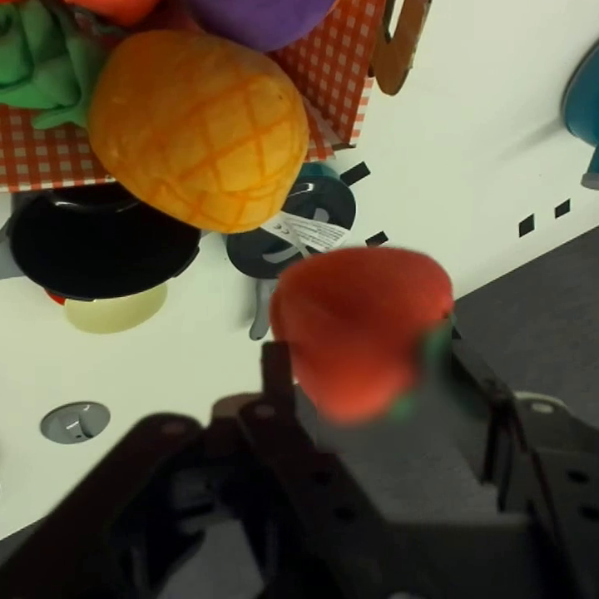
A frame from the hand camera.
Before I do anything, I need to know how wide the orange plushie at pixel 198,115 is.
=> 9.4 centimeters
